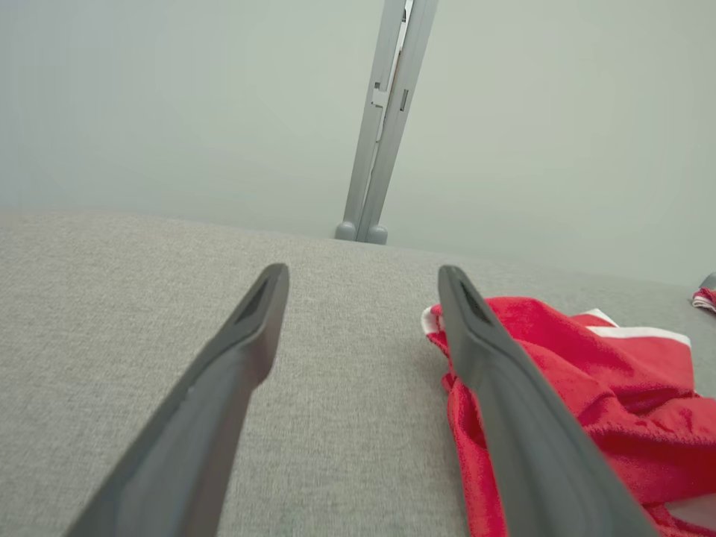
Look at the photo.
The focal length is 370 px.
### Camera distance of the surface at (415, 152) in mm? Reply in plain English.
About 665mm from the camera.

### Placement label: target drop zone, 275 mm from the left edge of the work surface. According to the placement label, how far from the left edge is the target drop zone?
275 mm

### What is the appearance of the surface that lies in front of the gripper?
Grey, finely speckled surface

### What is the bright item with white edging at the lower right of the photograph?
Crumpled red fabric

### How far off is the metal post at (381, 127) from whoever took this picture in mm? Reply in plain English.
It's 633mm away.

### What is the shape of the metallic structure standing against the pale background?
Long, straight and narrow

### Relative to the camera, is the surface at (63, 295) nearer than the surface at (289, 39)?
Yes

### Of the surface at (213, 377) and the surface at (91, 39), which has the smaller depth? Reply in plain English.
Closer: the surface at (213, 377)

